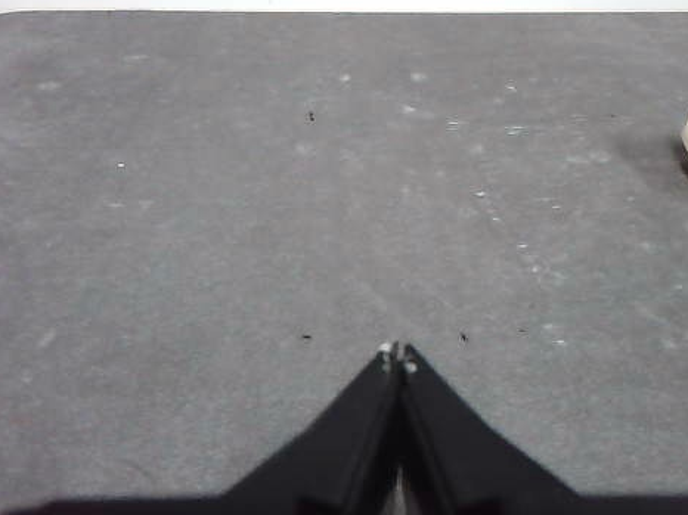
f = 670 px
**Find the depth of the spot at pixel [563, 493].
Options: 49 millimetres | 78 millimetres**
78 millimetres

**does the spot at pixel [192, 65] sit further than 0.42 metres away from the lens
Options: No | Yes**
Yes

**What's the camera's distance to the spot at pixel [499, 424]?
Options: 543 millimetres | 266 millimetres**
266 millimetres

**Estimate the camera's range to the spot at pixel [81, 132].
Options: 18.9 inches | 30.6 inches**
18.9 inches

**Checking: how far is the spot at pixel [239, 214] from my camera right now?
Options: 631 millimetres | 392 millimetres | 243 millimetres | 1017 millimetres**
392 millimetres

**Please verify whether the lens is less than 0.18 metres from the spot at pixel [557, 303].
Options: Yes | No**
No

